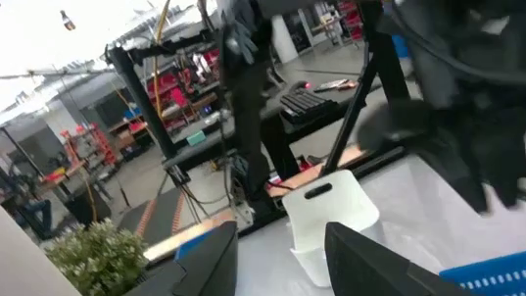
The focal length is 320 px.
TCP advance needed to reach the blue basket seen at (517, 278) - 17.0 cm
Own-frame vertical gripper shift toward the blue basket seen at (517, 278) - down
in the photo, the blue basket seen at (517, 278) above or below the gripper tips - below
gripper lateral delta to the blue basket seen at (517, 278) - right: 25.7 cm
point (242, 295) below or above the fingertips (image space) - below
